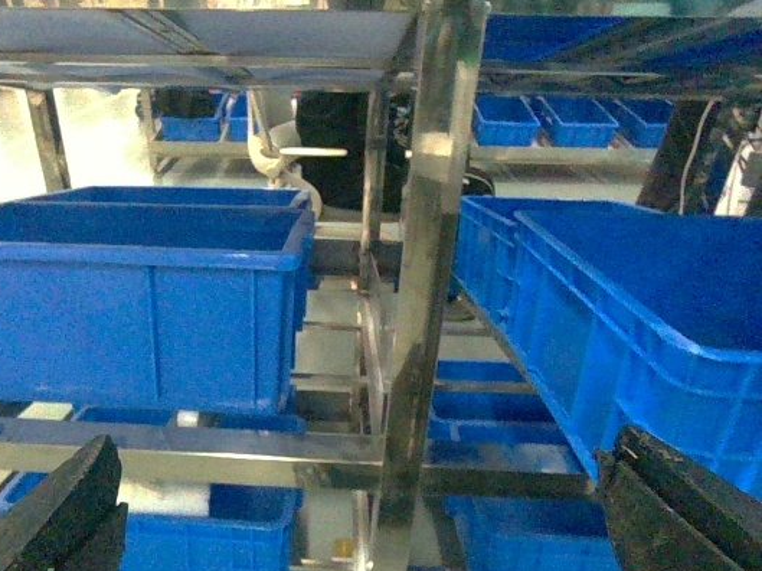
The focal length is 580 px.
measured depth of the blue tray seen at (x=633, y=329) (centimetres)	44.3
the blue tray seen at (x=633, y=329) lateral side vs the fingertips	right
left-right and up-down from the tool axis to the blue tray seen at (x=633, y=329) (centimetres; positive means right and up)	23.7, -15.6
